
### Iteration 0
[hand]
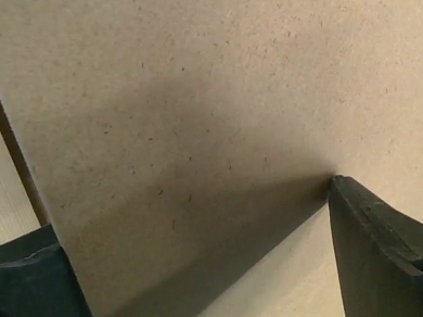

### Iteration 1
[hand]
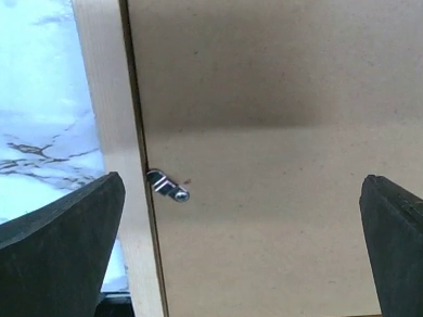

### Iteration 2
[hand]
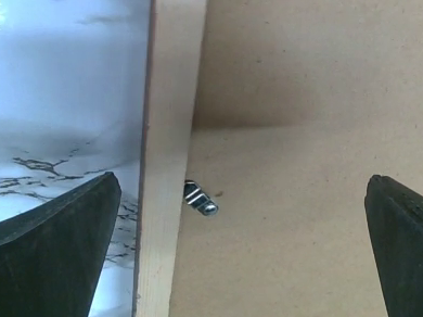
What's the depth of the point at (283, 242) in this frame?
0.211m
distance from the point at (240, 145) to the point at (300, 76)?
0.037m
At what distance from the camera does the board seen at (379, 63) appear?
0.168m
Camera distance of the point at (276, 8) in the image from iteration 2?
0.150m
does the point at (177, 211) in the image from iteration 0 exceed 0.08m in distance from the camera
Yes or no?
yes
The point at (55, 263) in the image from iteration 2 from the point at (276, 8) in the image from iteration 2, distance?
0.109m
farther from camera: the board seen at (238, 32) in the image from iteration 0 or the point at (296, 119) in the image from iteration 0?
the point at (296, 119) in the image from iteration 0
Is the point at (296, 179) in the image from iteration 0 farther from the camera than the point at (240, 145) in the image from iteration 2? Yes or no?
no
